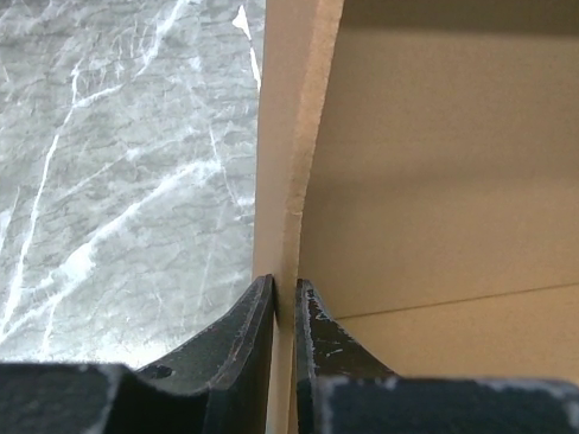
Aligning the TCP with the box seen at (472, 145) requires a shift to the right.
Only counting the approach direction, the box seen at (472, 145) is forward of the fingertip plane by 8 cm.
